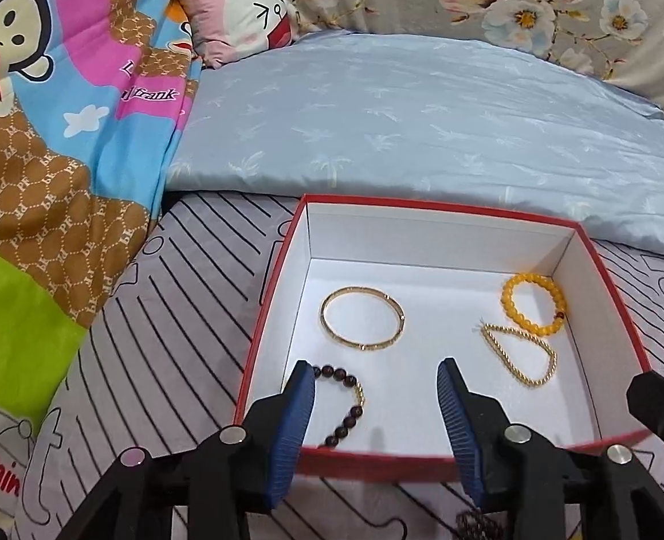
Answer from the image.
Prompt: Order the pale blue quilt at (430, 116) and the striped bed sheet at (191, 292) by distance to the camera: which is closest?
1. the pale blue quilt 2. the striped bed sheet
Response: 2

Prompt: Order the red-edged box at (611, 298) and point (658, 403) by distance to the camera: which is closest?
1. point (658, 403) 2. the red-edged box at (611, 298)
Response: 1

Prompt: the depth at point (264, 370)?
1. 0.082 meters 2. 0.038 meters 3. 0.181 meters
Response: 3

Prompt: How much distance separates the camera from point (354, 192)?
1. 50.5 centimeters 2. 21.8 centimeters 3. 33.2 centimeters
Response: 3

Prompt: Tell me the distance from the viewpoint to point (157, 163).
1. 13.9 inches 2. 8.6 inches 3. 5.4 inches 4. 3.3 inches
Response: 1

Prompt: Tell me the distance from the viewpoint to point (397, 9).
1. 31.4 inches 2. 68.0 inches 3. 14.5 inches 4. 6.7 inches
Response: 1

